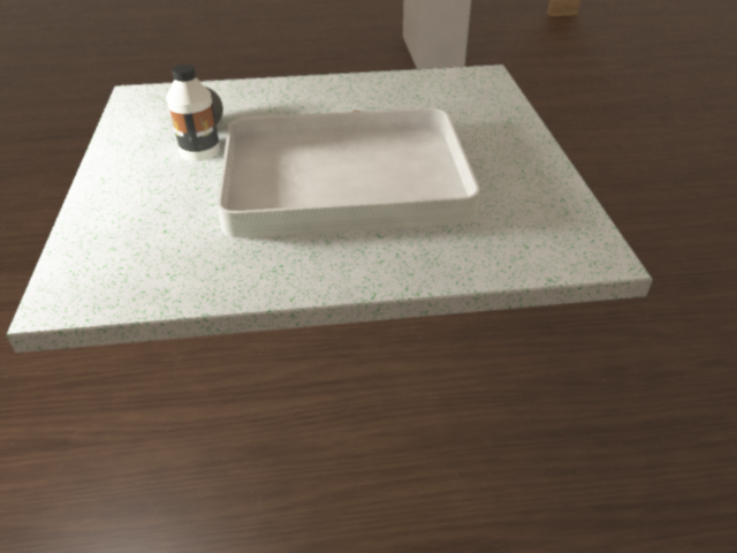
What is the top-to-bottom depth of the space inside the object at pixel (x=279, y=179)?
34mm.
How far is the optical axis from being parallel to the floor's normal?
49°.
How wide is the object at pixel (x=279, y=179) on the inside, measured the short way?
241mm.
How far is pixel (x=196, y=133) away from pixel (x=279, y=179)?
140mm.
